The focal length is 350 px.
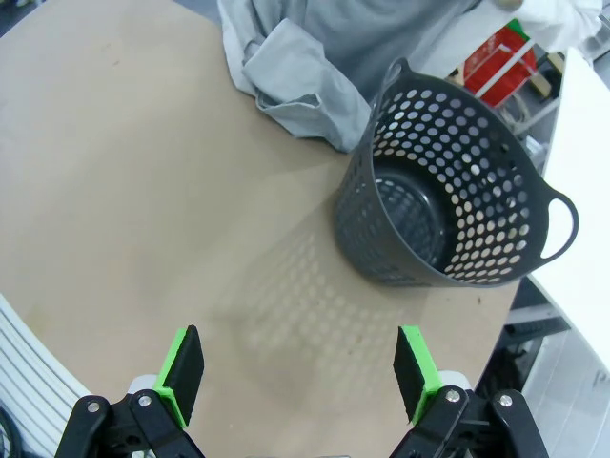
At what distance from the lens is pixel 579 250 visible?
2.150 feet

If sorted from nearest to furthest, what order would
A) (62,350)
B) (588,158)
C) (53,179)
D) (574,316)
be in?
(62,350), (53,179), (574,316), (588,158)

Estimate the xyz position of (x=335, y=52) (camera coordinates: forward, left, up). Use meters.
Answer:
(0.505, -0.048, 0.303)

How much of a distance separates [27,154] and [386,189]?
0.596 metres

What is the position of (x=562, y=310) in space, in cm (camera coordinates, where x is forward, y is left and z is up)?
(59.8, -56.3, -15.6)

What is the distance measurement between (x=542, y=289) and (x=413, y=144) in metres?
0.441

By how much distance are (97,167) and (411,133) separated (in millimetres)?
462

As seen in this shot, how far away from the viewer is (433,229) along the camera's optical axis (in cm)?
53.4

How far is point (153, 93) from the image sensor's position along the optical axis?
0.495 meters

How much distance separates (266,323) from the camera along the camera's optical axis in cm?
44.9

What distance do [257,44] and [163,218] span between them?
33.1 centimetres

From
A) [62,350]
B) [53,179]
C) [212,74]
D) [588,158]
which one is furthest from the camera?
[588,158]

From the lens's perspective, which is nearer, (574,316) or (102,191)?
(102,191)

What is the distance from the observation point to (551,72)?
216.4 centimetres

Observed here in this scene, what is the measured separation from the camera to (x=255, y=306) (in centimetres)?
45.2

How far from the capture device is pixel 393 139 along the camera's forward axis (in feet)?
1.528

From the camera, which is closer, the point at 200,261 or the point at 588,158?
the point at 200,261

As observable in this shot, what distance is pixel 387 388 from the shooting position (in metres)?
0.464

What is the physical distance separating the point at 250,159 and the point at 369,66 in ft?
0.822

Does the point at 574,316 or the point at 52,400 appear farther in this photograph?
the point at 574,316

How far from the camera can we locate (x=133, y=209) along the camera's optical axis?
0.445m

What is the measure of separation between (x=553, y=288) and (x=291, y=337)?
1.878 feet

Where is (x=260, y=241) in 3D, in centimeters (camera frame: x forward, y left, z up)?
(47.6, 6.2, -0.3)
